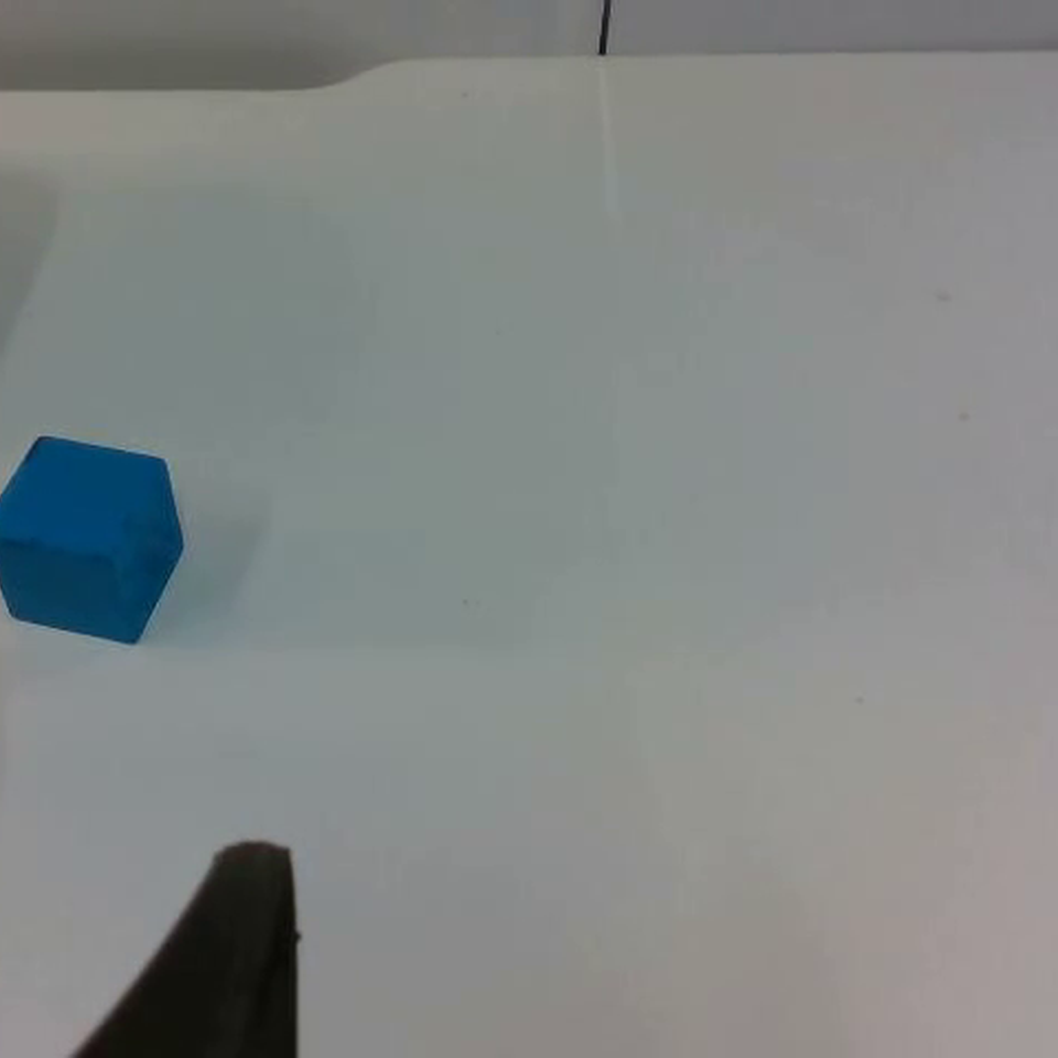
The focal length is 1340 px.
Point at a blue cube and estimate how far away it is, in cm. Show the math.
Location: (82, 538)
Opposite edges: (64, 629), (100, 448)
Span in the image = √((100 − 64)² + (629 − 448)²) = 185 px
Actual span ≈ 6.6 cm
Depth = focal length × actual span ÷ span in the image = 1340 × 6.6 ÷ 185 = 47.8 cm
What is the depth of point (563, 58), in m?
0.721
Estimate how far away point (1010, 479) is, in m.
0.513
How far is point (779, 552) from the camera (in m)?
0.495
